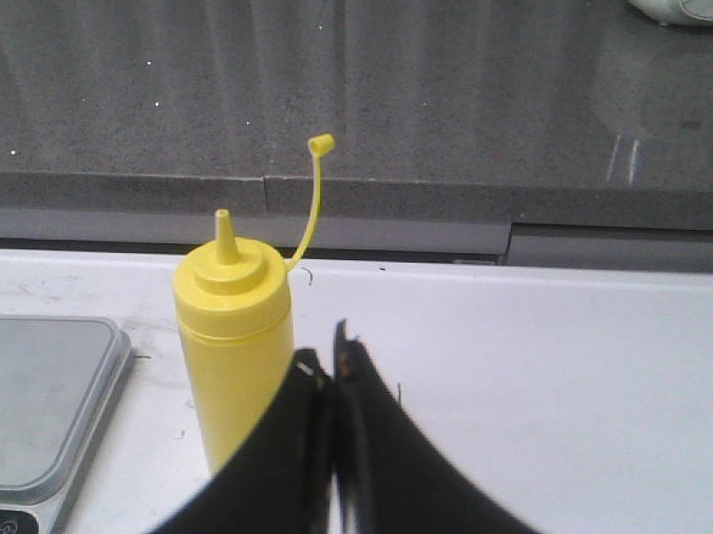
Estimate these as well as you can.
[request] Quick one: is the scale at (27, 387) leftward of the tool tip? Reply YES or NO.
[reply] YES
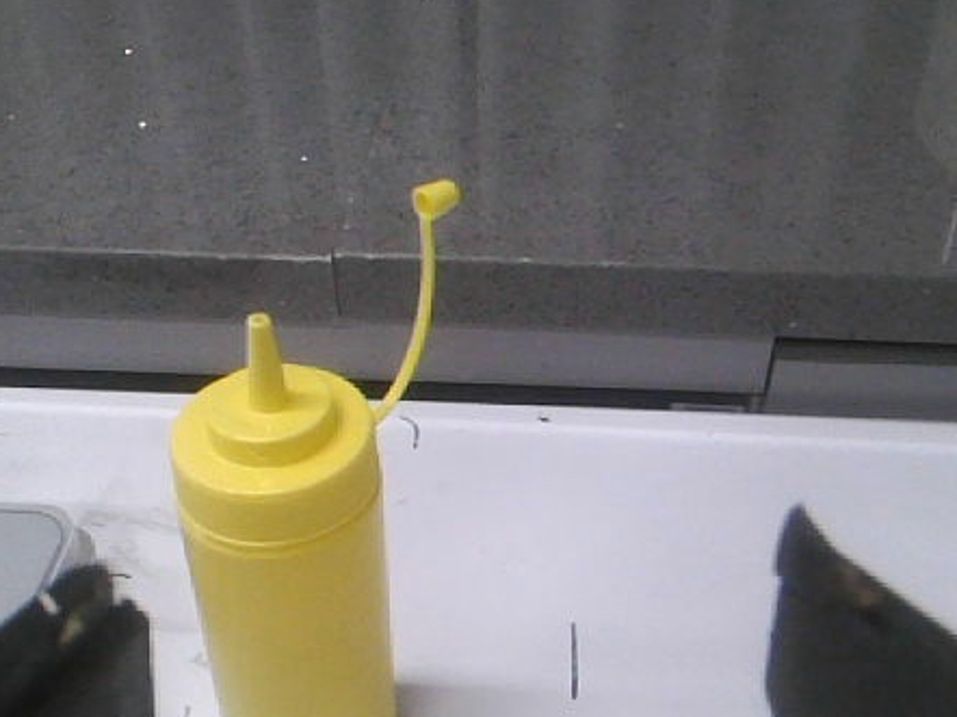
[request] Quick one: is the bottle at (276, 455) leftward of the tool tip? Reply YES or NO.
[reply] YES
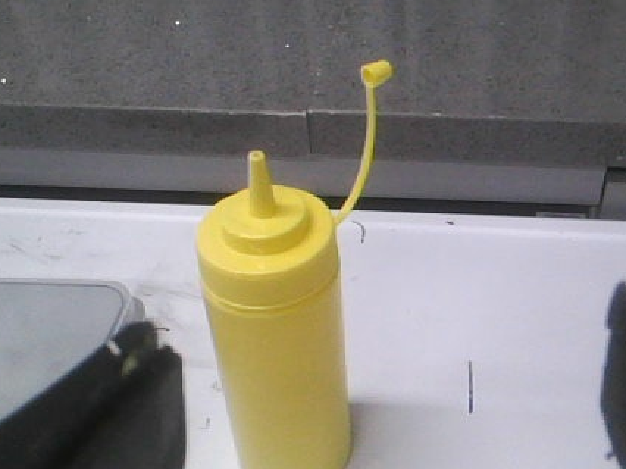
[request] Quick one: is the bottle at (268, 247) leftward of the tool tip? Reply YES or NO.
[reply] YES
